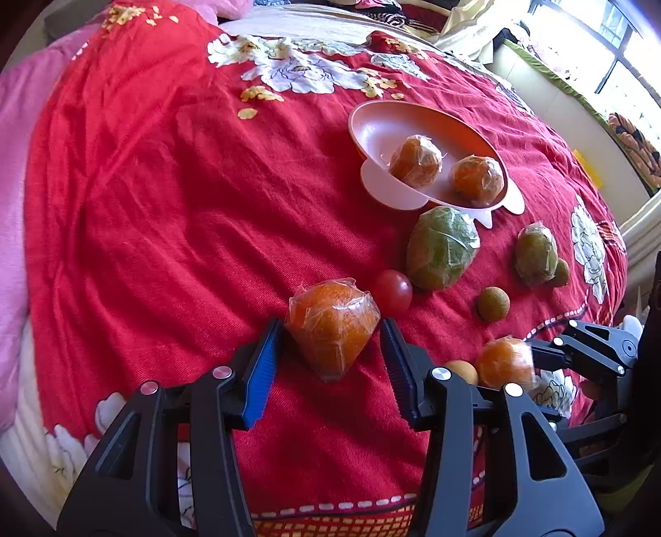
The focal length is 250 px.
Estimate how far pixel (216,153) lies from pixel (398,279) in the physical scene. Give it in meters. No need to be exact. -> 0.15 m
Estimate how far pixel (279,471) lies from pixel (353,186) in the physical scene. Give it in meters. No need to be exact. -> 0.17 m
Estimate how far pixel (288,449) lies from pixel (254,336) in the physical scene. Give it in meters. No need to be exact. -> 0.05 m
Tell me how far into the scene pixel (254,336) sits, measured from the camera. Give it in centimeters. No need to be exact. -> 11 cm
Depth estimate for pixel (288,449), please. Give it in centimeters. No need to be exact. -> 9 cm
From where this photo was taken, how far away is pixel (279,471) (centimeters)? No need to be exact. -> 8 cm
